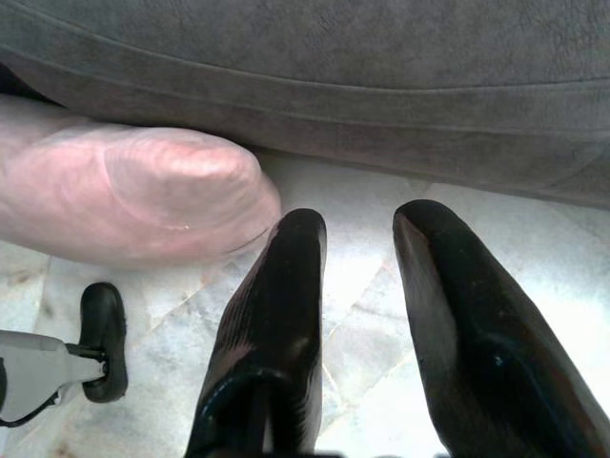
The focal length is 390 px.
The pillow at pixel (x=123, y=196) sits 365 millimeters from the camera.
The distance between the lens and the spot at (x=396, y=418) is 633 millimeters.
In this photo, of the spot at (x=469, y=82) and the spot at (x=584, y=299), the one closer to the camera is the spot at (x=469, y=82).
Comparing the spot at (x=103, y=225) with the spot at (x=331, y=69), the nearer to the camera is the spot at (x=331, y=69).
Taking depth into account, the pillow at pixel (x=123, y=196) and the spot at (x=584, y=299) are 720 millimeters apart.
